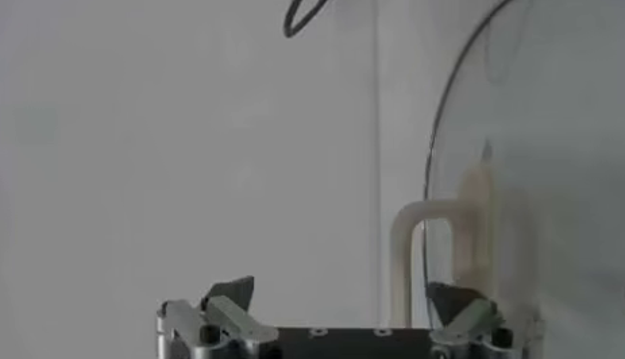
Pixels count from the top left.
Please tell me the depth of the spot at pixel [494, 107] as seen from the camera.
a. 66cm b. 23cm c. 113cm d. 39cm
Answer: b. 23cm
is the spot at pixel [58, 23] further away than 100cm from cam
a. Yes b. No
Answer: b. No
Find the real distance, not the image one, between the spot at pixel [119, 315] and the spot at pixel [370, 308].
a. 29cm b. 15cm
Answer: a. 29cm
Along the viewing direction, how far away is the spot at pixel [185, 2]?
a. 20cm b. 74cm c. 31cm d. 48cm
Answer: d. 48cm
What is the distance between the camera and the spot at pixel [119, 315]?
a. 108cm b. 227cm c. 51cm d. 477cm
Answer: c. 51cm
